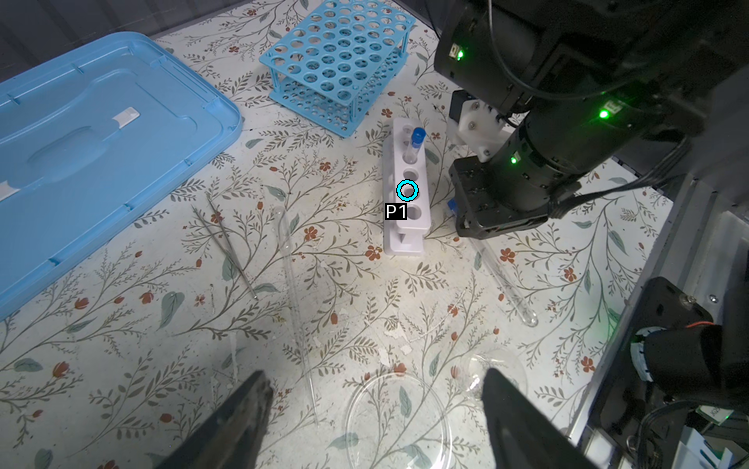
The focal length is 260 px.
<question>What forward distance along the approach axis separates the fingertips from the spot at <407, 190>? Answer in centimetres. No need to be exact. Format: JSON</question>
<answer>{"result_cm": 22}</answer>
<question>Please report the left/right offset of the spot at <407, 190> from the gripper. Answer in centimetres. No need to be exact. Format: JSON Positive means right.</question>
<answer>{"right_cm": 4}</answer>
